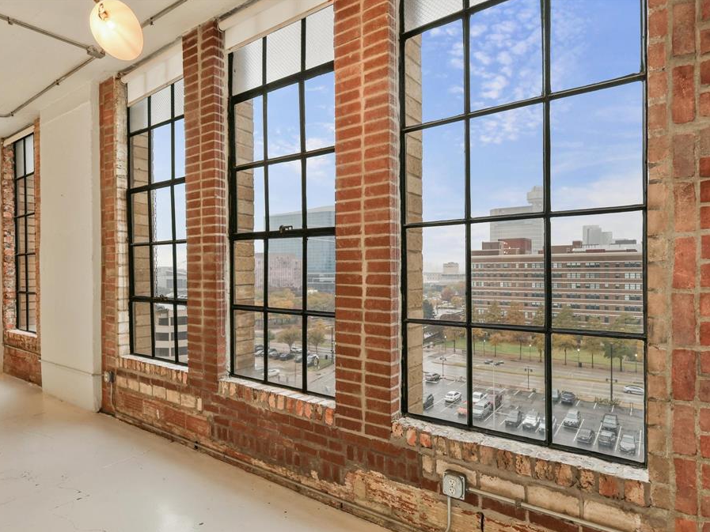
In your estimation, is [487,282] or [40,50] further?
[40,50]

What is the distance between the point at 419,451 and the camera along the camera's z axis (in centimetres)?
202

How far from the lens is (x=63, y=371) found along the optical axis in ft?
14.1

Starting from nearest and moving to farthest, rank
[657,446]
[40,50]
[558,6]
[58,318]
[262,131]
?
[657,446]
[558,6]
[262,131]
[40,50]
[58,318]

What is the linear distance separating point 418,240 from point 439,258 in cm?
17

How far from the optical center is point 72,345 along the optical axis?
4.16 meters

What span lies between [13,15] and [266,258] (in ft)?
8.10

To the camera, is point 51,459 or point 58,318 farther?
point 58,318

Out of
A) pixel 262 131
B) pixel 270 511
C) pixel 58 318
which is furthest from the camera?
pixel 58 318

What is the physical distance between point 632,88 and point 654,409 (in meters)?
1.23

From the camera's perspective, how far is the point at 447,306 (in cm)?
209

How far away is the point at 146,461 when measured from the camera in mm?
2937

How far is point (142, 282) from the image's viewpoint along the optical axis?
149 inches

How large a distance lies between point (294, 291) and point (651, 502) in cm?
201

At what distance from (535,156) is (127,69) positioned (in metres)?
3.64

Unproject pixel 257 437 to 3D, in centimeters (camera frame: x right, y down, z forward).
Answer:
(-64, 112, 269)

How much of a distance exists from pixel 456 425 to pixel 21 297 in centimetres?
628

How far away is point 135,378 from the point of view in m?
3.58

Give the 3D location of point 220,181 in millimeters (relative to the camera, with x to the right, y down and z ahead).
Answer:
(-964, -607, 2942)

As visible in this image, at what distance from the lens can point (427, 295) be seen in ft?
7.17

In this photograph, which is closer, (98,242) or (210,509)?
(210,509)

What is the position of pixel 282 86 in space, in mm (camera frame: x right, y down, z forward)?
(-482, -1190, 2715)

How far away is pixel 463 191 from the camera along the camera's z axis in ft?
6.64
